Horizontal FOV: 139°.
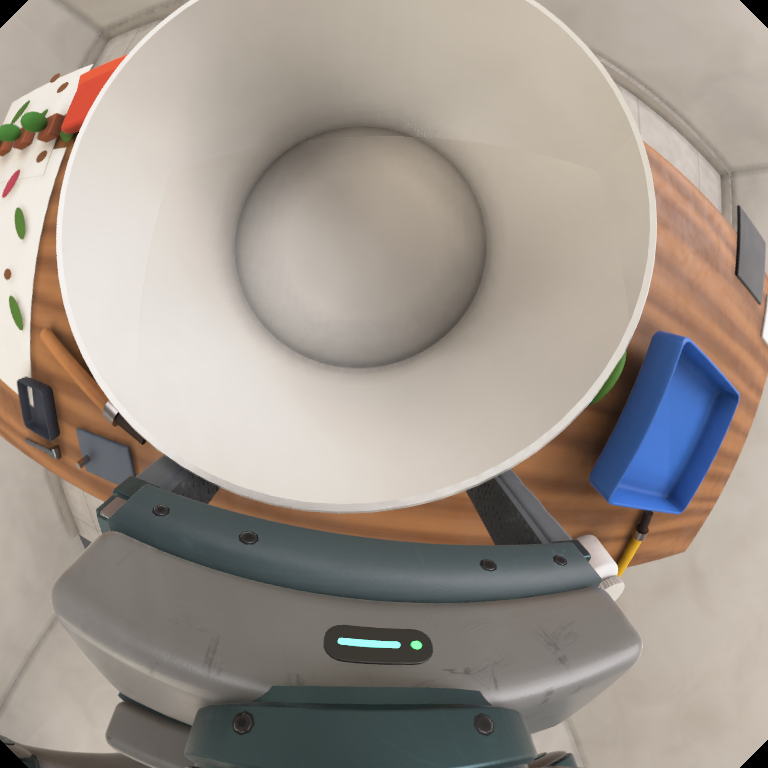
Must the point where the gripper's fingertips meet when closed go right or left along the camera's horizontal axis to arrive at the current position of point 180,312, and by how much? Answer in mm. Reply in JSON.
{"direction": "left", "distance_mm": 95}

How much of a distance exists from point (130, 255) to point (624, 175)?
0.690 feet

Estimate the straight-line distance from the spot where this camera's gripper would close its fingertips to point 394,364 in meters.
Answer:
0.073

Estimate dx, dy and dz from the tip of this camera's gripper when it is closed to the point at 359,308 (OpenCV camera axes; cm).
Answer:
(-0.5, -9.2, 3.9)

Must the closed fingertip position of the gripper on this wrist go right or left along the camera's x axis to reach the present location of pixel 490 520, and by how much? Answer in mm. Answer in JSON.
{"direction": "right", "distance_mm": 67}

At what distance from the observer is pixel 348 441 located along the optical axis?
0.135 metres

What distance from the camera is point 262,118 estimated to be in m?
0.144

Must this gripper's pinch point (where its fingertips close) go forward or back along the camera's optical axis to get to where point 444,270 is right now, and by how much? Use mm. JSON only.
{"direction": "forward", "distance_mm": 32}

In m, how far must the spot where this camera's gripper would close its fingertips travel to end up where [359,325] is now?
0.090

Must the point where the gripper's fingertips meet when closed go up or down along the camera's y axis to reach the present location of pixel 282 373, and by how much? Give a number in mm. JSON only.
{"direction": "up", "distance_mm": 39}

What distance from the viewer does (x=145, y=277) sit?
0.117 metres

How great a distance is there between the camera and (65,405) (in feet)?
0.897

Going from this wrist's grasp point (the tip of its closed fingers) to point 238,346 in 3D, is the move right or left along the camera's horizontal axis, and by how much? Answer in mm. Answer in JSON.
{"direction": "left", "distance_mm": 78}

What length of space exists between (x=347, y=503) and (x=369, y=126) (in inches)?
10.63

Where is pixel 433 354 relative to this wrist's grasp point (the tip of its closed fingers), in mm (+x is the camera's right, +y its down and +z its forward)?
(52, -54, 27)

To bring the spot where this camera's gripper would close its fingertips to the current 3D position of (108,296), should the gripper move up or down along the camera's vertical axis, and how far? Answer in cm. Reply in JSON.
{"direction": "up", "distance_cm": 6.8}

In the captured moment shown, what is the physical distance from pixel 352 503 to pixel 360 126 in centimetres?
27.0

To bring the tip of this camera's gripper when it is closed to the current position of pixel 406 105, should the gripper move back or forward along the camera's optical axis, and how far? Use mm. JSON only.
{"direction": "back", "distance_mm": 47}

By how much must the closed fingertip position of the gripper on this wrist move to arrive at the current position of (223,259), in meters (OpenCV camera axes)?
(-0.108, -0.127, 0.001)

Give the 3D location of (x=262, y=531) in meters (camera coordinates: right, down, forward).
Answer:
(-0.029, 0.035, 0.065)
